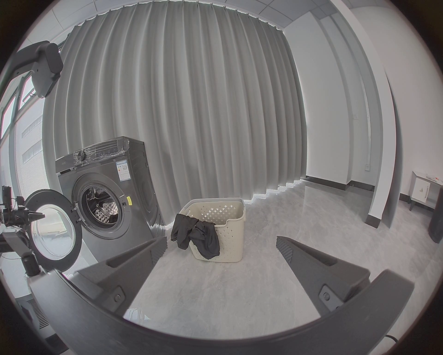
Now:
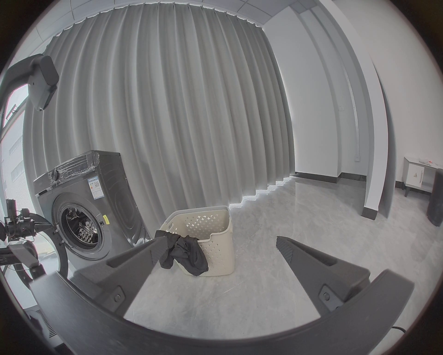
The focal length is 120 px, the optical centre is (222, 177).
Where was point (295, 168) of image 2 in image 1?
[306, 172]
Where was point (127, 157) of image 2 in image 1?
[150, 146]
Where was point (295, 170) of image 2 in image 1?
[306, 174]
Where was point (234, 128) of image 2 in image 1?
[251, 128]
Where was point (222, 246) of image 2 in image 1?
[235, 232]
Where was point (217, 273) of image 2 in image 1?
[226, 260]
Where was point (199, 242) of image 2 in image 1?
[215, 226]
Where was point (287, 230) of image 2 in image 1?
[294, 228]
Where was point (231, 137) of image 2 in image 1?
[248, 136]
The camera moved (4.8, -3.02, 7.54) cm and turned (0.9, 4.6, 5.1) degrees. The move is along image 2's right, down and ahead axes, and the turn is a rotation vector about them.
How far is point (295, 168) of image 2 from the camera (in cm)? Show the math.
Match in image 1: (306, 172)
Lens distortion: too large to triangulate
Depth ≈ 189.5 cm
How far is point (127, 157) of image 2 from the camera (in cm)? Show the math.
Match in image 1: (150, 146)
Lens distortion: too large to triangulate
Depth ≈ 80.3 cm
